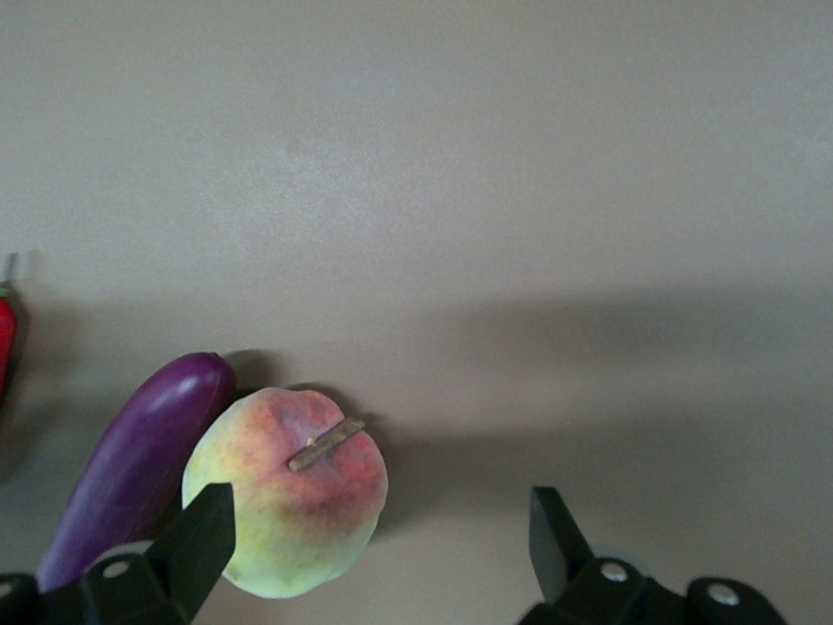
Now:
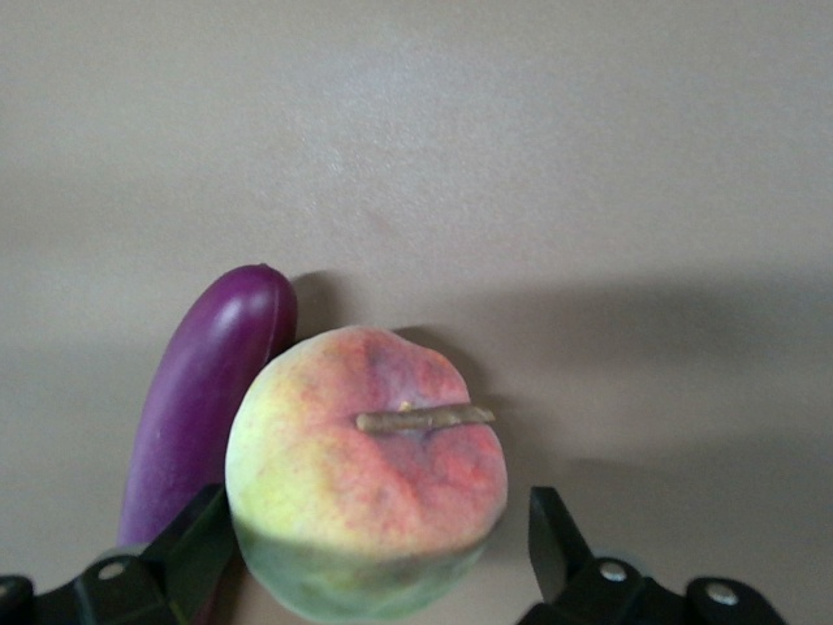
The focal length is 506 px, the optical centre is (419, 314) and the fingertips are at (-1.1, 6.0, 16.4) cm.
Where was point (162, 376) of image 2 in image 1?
[110, 439]
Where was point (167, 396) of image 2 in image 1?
[115, 452]
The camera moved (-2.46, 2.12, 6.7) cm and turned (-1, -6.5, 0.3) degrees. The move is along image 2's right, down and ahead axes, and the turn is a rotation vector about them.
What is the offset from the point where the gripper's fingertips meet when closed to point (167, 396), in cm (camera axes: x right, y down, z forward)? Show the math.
Match in image 1: (115, 452)
Lens distortion: too large to triangulate
Depth by eye ≈ 16.3 cm
Right of the camera = (x - centre x) · depth / focal length = (167 - 419) · 16.3 / 506 = -8.1 cm
Down from the camera = (y - centre y) · depth / focal length = (396 - 314) · 16.3 / 506 = 2.6 cm
Offset = (right, down, depth) - fingertips = (-8.1, 2.6, 16.3) - (-1.1, 6.0, 16.4) = (-7.0, -3.4, -0.1) cm
Between the fingers? no
